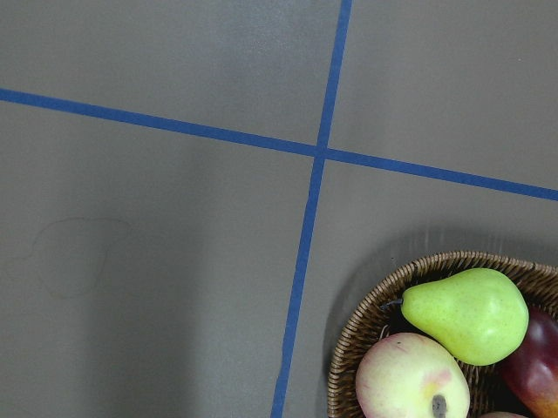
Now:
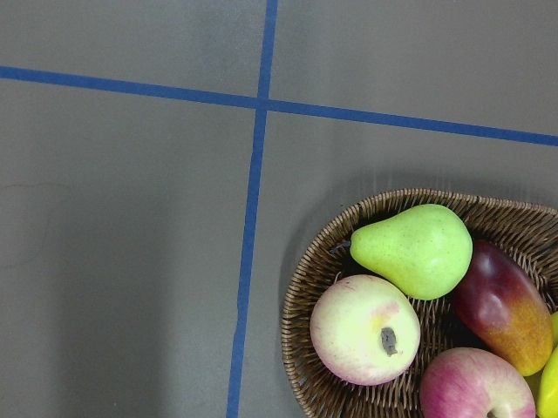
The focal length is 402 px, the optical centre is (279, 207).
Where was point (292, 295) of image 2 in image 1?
[342, 350]
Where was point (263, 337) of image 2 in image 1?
[306, 384]
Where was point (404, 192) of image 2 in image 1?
[460, 255]
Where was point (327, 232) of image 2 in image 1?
[380, 289]
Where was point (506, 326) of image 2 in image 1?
[554, 399]
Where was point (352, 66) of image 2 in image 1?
[413, 119]
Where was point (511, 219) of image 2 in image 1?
out of view
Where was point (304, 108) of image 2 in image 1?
[362, 158]
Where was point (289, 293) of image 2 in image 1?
[338, 348]
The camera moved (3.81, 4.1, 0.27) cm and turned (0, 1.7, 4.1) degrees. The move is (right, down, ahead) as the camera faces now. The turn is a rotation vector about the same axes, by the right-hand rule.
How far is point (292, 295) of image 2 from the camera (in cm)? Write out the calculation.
In image 1: (342, 350)
Lens distortion: small
Without the rotation = (342, 350) rotated by (0, -1.7, -4.1) degrees = (340, 345)
Shift in y = 345 − 295 = 50 px
Pixels from centre = 345 − 207 = 138 px
Depth = (focal length × move down − pixels from centre × move ahead) ÷ shift = (402 × 4.1 − 138 × 0.27) ÷ 50 = (1648.2 − 37.26) ÷ 50 = 1610.94 ÷ 50 = 32.2 cm
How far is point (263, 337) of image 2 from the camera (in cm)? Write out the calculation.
In image 1: (306, 384)
Lens distortion: small
Without the rotation = (306, 384) rotated by (0, -1.7, -4.1) degrees = (307, 382)
Shift in y = 382 − 337 = 45 px
Pixels from centre = 382 − 207 = 175 px
Depth = (focal length × move down − pixels from centre × move ahead) ÷ shift = (402 × 4.1 − 175 × 0.27) ÷ 45 = (1648.2 − 47.25) ÷ 45 = 1600.95 ÷ 45 = 35.6 cm
